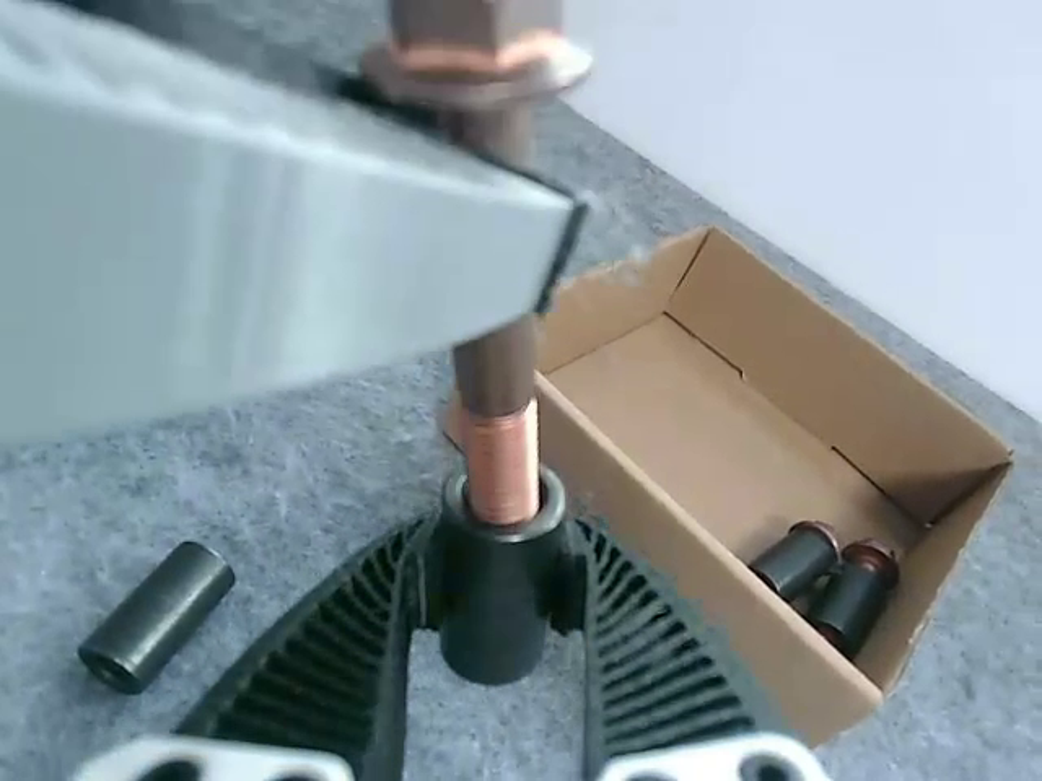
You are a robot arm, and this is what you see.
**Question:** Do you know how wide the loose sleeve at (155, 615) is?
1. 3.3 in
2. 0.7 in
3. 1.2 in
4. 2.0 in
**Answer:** 2

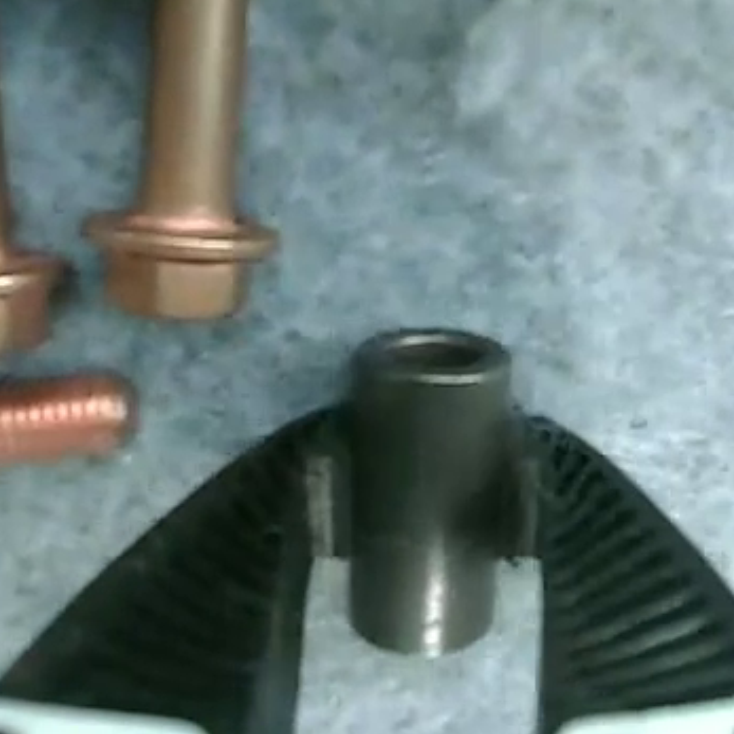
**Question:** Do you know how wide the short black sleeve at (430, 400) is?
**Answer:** 1.0 in

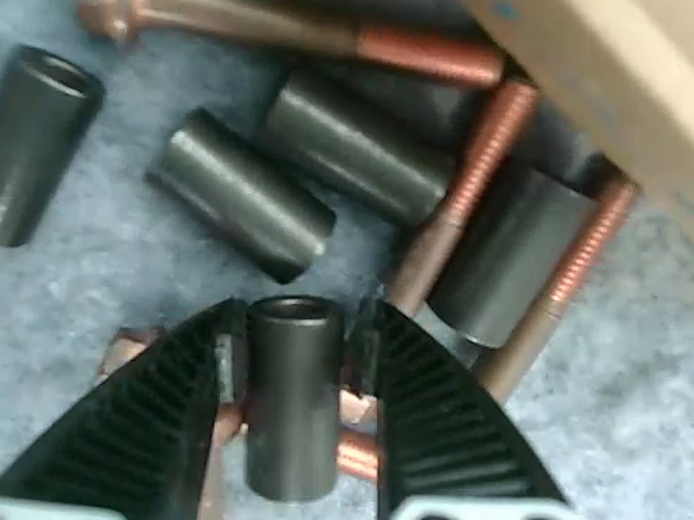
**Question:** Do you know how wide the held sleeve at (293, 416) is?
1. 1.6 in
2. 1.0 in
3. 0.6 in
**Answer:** 3

